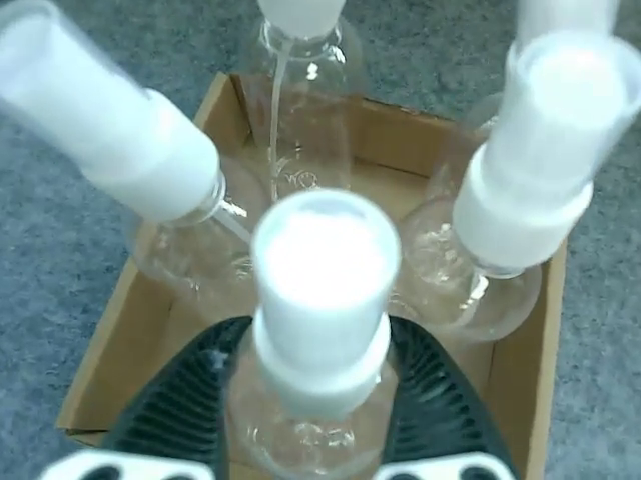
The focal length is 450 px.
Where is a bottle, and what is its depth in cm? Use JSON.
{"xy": [301, 64], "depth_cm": 13.3}
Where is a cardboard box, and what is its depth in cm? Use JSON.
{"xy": [145, 325], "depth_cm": 17.4}
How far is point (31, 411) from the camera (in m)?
0.18
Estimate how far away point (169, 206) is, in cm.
9.4
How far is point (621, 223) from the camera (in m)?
0.22
